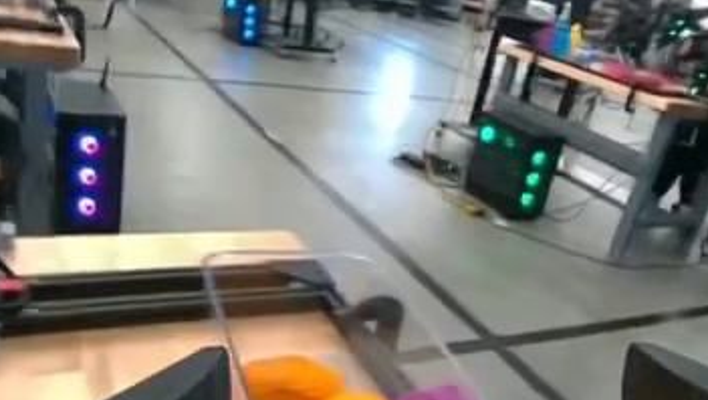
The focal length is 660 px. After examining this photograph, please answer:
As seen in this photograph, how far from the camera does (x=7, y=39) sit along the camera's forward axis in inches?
62.58

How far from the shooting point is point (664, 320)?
2735mm

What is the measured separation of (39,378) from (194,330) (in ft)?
0.465

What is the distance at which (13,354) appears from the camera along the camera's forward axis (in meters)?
0.534

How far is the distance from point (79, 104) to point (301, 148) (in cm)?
164.9

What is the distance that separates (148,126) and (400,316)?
11.146 feet

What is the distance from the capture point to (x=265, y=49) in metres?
6.235

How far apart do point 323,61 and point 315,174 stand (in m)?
2.763

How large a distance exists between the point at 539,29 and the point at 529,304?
1.840 m

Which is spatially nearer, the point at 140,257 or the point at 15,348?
the point at 15,348

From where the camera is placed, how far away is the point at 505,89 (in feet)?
13.260

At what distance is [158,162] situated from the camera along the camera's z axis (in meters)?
3.303

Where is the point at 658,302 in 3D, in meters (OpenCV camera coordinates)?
(1.387, 0.462, 2.900)

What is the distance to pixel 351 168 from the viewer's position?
3.738 m

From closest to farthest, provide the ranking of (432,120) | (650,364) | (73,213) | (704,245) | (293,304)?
(650,364) → (293,304) → (73,213) → (704,245) → (432,120)

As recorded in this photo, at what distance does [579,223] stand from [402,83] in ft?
8.127

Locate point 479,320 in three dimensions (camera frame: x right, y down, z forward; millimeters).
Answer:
(477, 458, 2454)

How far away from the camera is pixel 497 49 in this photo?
3.918m

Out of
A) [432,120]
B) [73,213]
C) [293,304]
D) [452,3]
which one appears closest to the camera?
[293,304]

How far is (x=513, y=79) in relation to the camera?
407.5 cm

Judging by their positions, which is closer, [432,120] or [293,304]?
[293,304]

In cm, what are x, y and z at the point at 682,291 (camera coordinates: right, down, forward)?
(158.5, 44.1, 307.0)

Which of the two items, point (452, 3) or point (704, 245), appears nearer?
point (704, 245)
